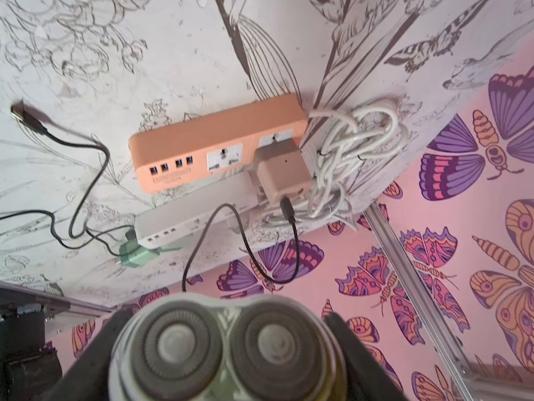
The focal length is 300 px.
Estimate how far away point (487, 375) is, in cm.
61.8
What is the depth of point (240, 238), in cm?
63.0
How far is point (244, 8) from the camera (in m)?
0.197
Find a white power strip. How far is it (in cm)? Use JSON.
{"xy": [180, 217], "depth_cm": 37.4}
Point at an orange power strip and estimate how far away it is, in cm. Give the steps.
Pixel: (183, 152)
Endpoints: (134, 166), (307, 120)
Span in pixels = sqrt((307 - 134)^2 + (166 - 120)^2) = 179 px
Physical span: about 15.4 cm
Distance from the camera = focal length * physical span / span in pixels = 300 * 15.4 / 179 = 25.8 cm
